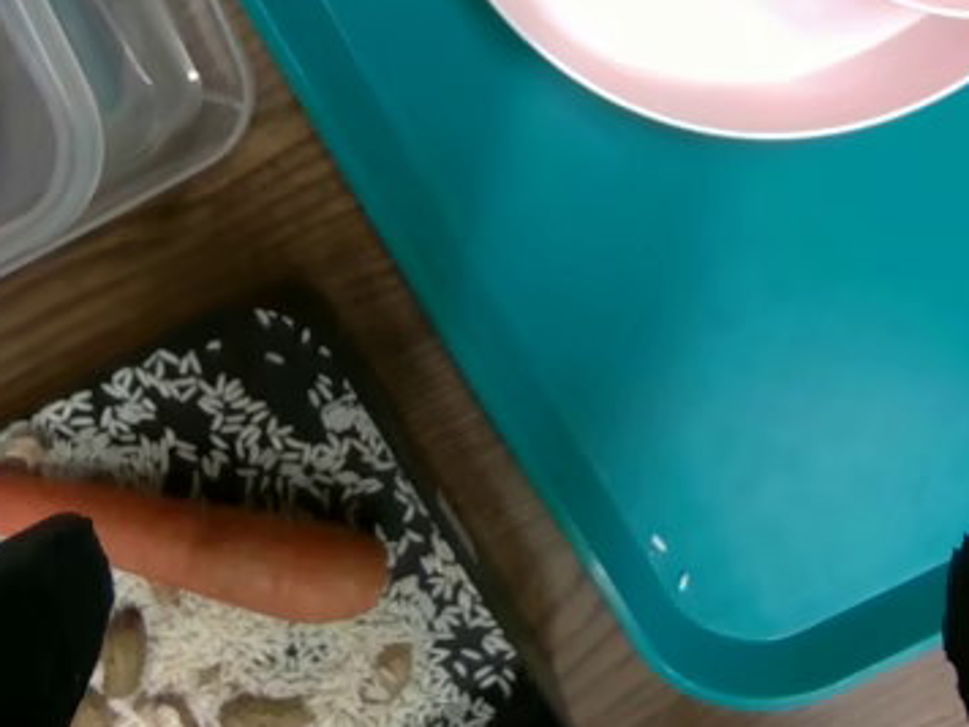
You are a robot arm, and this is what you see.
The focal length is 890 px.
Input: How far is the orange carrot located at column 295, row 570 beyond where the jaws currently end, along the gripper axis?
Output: roughly 0.110 meters
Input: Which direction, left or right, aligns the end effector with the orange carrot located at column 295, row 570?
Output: left
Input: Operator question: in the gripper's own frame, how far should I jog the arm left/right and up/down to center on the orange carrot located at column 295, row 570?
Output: 0.065 meters left, 0.116 meters down
